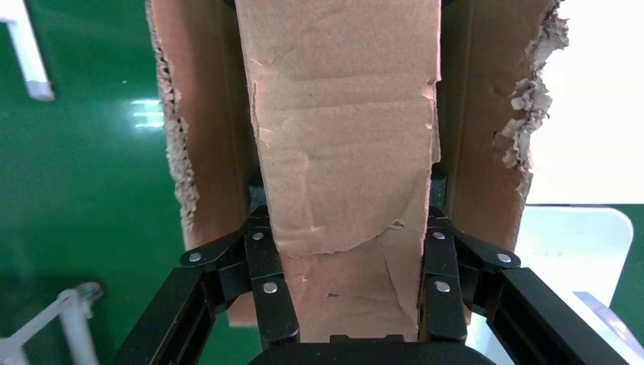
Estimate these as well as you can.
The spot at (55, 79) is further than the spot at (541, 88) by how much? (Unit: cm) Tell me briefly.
76.6 cm behind.
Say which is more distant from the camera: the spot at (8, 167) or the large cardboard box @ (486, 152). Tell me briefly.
Looks like the spot at (8, 167).
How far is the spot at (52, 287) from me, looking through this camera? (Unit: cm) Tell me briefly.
Estimated at 142.2 cm.
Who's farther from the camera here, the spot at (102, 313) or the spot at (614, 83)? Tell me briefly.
The spot at (102, 313) is further.
